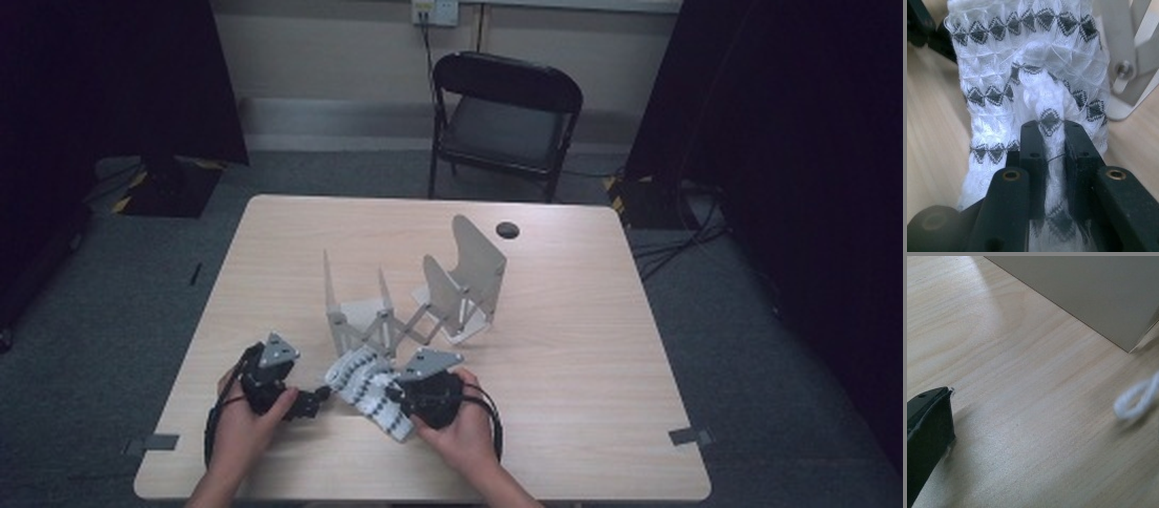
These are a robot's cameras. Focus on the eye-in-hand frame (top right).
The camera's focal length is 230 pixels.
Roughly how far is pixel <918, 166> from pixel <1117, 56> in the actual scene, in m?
0.131
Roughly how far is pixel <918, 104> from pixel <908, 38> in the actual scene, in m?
0.048
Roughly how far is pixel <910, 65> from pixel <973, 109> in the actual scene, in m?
0.103
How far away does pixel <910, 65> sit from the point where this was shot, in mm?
188
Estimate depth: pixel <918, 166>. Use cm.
14.0
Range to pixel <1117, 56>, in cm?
11.6
